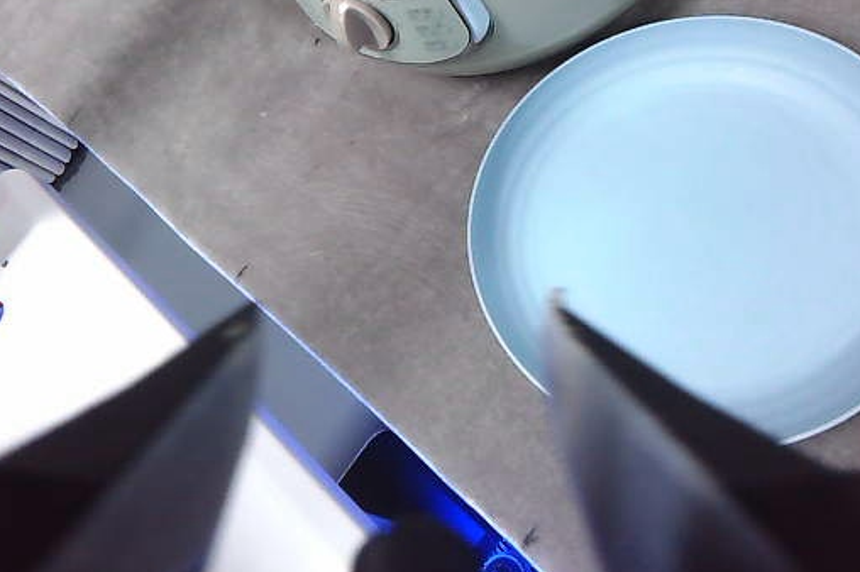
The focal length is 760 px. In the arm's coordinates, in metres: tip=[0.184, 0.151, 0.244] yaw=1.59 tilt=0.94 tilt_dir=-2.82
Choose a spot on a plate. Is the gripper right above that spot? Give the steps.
Plate: at (713, 217)
Where the gripper would land: (603, 490)
Offset right in the picture ≈ 0.063 m
Offset up in the picture ≈ 0.111 m
Picture right, in the arm's axes = (cos(yaw), sin(yaw)) = (cos(1.59), sin(1.59)) = (-0.019, 1.000)
Picture up, in the arm's axes = (-sin(yaw), cos(yaw)) = (-1.000, -0.019)
Move = offset right · picture right + offset up · picture up = 0.063 · (-0.019, 1.000) + 0.111 · (-1.000, -0.019) = (-0.112, 0.061) m
New position = tip + move = (0.184, 0.151) + (-0.112, 0.061) = (0.072, 0.212) m
Length of the move = √((-0.112)² + 0.061²) = 0.128 m
Lined up (within 0.02 m)? 0.128 ≥ 0.02, so no
